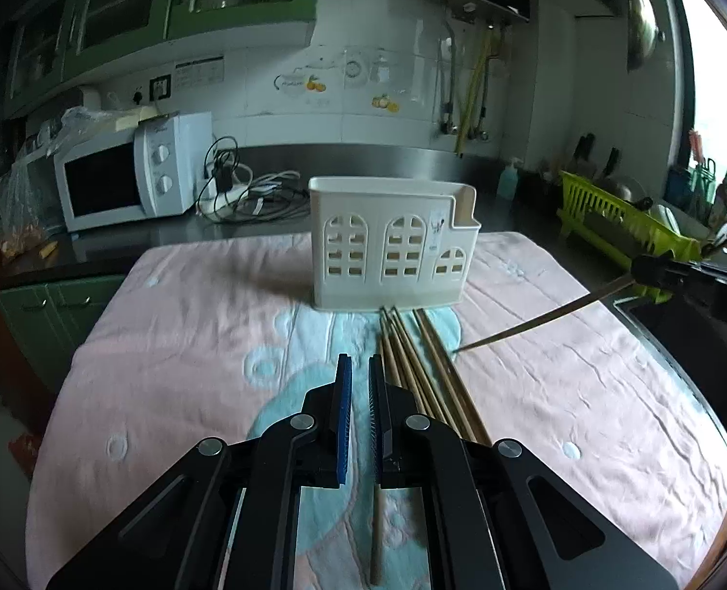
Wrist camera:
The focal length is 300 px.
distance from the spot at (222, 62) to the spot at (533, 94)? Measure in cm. 109.2 cm.
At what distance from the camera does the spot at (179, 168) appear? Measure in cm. 55.4 cm.
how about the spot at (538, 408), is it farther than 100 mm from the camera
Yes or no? Yes.
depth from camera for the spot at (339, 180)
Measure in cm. 32.5 cm.
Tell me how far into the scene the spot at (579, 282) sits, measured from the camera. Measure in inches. 18.1 in.
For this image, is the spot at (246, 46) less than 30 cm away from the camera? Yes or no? No.
